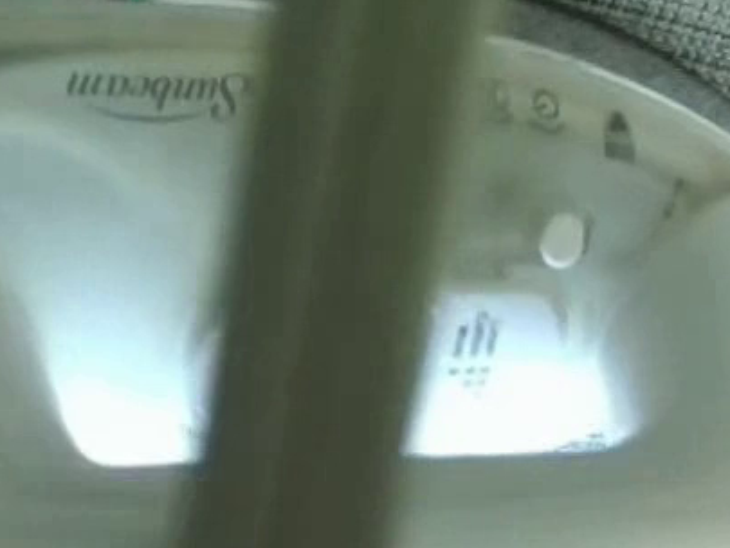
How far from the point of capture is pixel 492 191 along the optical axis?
0.747ft

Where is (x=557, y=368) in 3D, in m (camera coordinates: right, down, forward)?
(0.034, 0.017, 0.233)

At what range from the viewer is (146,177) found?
21.4 cm

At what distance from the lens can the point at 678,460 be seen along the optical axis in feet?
0.630

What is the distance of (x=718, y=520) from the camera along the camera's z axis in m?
0.187

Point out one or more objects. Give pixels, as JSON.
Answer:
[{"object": "thin white cord", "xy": [343, 253]}]

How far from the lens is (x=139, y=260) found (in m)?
0.213

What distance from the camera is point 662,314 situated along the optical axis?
0.227 meters

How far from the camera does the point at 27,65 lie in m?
0.207

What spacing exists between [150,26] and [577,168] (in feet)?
0.254

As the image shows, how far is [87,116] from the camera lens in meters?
0.210

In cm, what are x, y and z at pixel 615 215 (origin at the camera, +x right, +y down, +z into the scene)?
(4.5, -1.0, 23.6)
